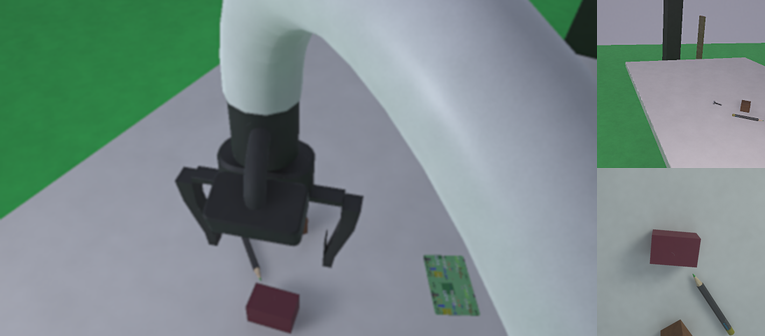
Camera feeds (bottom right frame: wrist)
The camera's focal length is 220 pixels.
Are my finger tips less than 0.3 m off from the block @ 674,248? -> Yep
How far to the left or right of where the gripper is pointing is the pencil? Answer in a sentence. -> Laterally, the pencil lies away from the gripper tips by 0.063 m right.
In the wrist cam, what up/down offset separates the end effector's pointing axis from the pencil? Answer in a sentence. -> The vertical component of the pencil's offset from the gripper axis, in the wrist image, is 0.108 m down.
